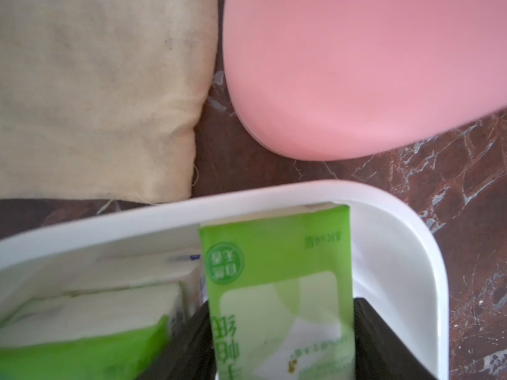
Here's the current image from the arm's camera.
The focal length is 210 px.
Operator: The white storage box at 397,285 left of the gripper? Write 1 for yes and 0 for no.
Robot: 0
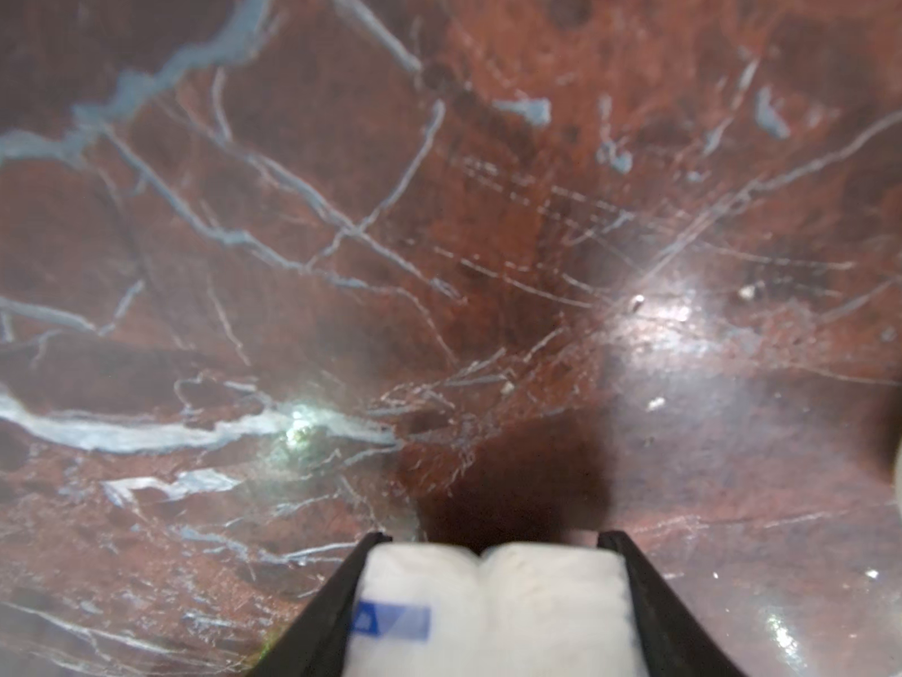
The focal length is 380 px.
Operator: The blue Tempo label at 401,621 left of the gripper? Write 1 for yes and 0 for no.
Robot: 1
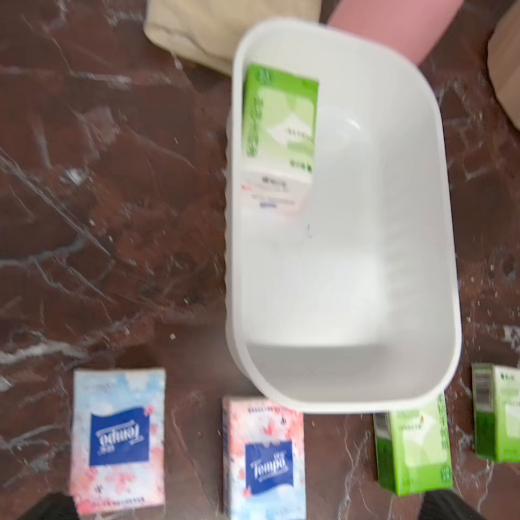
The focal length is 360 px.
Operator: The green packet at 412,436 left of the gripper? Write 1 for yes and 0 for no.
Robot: 0
